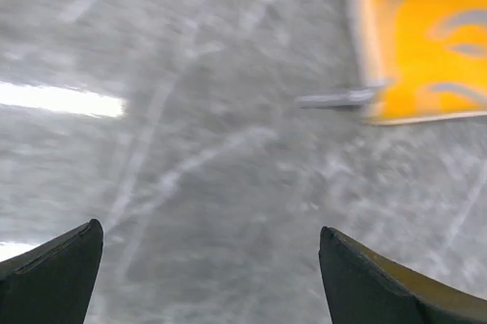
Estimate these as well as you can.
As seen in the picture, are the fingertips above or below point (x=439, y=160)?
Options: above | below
below

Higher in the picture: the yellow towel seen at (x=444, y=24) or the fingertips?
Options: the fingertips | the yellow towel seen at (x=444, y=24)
the yellow towel seen at (x=444, y=24)

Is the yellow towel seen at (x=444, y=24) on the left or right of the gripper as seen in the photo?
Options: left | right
right

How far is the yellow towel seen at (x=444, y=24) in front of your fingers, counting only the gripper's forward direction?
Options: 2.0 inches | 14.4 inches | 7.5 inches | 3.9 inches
7.5 inches

